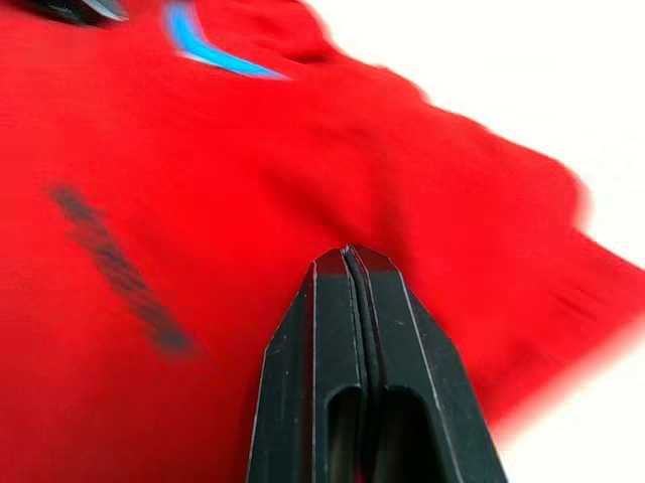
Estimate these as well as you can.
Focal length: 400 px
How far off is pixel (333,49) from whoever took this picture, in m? Approx. 0.158m.
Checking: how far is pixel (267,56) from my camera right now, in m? Approx. 0.155m.
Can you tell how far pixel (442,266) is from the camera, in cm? Approx. 9.4cm.
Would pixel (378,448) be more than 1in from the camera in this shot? Yes.
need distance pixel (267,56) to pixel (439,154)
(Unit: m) Approx. 0.084m.
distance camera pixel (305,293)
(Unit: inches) Approx. 2.9in.
